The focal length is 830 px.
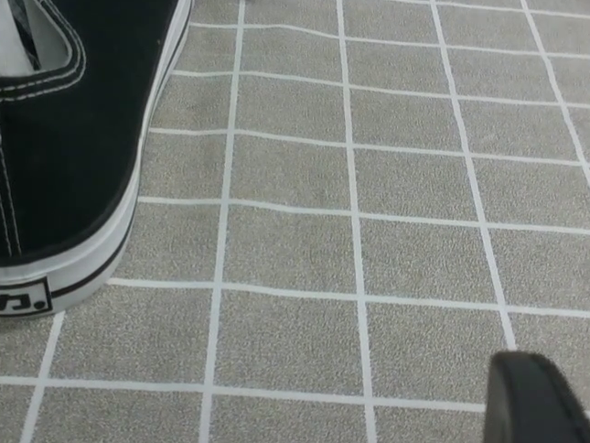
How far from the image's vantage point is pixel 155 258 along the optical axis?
300 millimetres

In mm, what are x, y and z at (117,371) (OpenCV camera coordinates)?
(-57, 48, 264)

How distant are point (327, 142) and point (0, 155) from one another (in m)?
0.155

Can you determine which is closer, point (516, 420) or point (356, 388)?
point (516, 420)

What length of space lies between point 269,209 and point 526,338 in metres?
0.107

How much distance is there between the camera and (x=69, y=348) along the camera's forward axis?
0.883 feet

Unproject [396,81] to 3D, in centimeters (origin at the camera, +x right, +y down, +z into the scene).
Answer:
(4.8, -6.6, 39.5)

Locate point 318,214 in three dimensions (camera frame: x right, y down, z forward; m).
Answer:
(0.009, -0.003, 0.324)

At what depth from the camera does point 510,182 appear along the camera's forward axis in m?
0.347

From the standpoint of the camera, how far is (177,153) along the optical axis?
34.5cm

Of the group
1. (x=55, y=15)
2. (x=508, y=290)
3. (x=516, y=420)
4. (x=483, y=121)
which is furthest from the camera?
(x=483, y=121)

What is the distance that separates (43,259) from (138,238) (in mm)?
52

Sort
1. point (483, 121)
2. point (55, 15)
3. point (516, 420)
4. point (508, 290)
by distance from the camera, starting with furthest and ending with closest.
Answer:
point (483, 121) → point (508, 290) → point (55, 15) → point (516, 420)

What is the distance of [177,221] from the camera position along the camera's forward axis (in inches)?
12.42

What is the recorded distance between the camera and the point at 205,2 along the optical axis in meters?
0.435

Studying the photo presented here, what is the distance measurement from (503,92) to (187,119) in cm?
15.1

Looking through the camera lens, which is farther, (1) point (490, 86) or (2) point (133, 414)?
(1) point (490, 86)

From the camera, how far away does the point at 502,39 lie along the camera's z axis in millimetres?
430

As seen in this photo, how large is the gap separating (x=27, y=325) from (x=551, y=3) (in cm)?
33.6

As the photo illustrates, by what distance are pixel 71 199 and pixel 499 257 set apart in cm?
15.9

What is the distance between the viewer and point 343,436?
25.2 cm

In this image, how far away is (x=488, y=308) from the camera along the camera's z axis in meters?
0.294

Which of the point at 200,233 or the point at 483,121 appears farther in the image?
the point at 483,121
